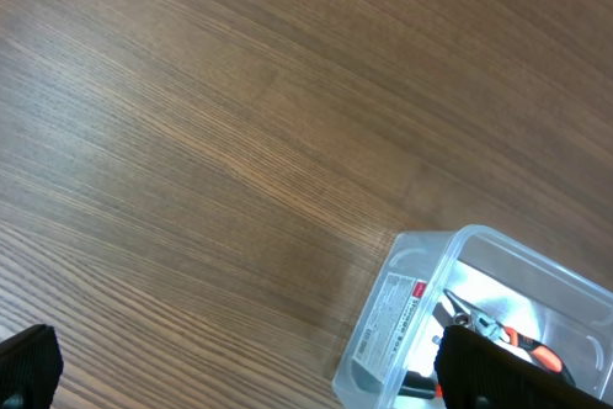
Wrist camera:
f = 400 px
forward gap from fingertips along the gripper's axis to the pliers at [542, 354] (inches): 8
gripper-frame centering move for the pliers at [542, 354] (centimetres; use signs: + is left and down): -28, 23
